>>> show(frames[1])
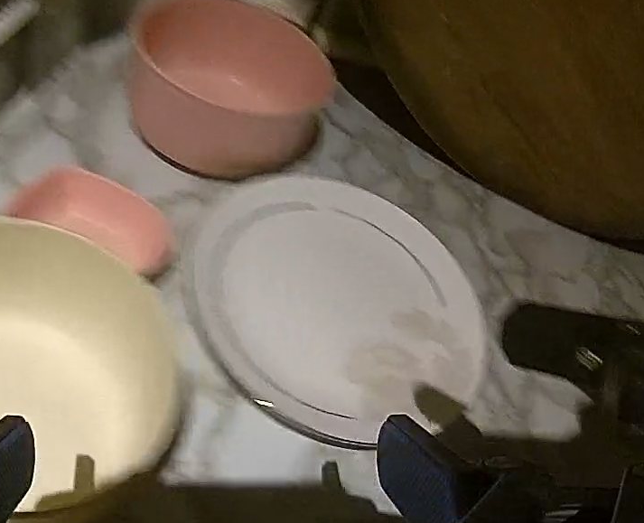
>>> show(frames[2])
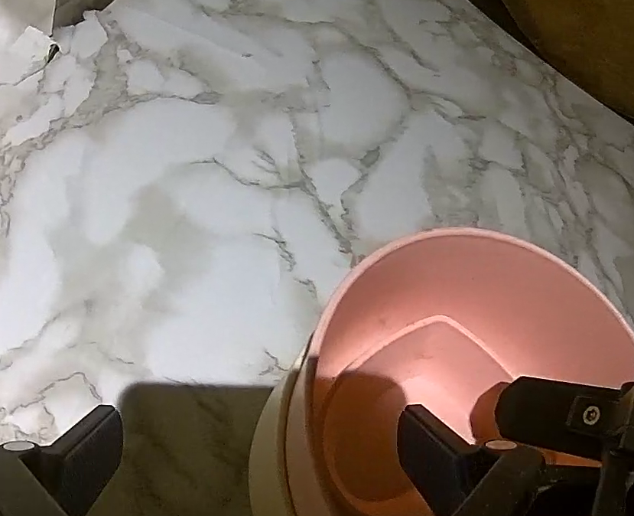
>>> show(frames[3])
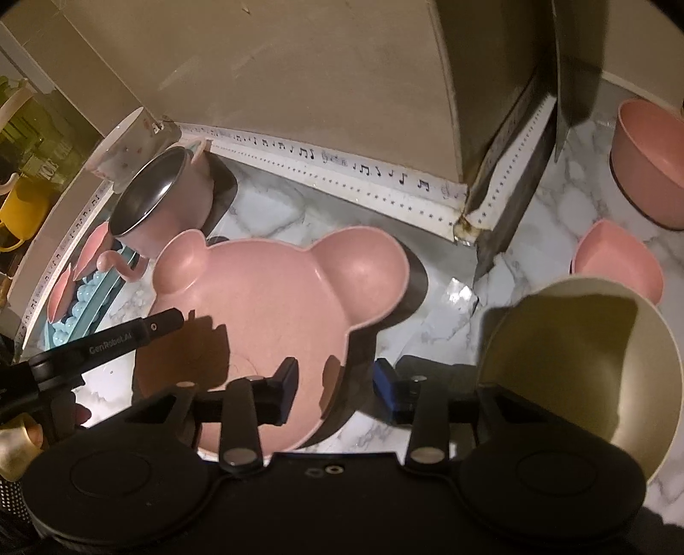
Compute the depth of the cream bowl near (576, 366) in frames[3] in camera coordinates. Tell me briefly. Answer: Around 5 inches.
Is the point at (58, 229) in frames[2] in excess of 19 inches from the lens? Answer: Nope
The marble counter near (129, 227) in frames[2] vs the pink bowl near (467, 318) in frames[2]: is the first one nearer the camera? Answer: Nope
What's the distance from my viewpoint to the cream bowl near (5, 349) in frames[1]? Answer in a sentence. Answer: It's about 10 inches away.
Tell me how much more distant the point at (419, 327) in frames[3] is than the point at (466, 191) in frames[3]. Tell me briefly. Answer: Estimated 2 inches.
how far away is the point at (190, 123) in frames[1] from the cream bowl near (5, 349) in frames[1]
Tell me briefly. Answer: approx 6 inches
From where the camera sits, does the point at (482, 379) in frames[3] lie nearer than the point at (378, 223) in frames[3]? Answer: Yep
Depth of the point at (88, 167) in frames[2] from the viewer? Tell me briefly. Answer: Around 9 inches.
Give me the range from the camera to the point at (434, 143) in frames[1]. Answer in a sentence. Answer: It's 19 inches away.
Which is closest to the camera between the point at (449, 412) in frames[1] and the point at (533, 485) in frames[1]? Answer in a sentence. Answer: Pretty sure it's the point at (533, 485) in frames[1].
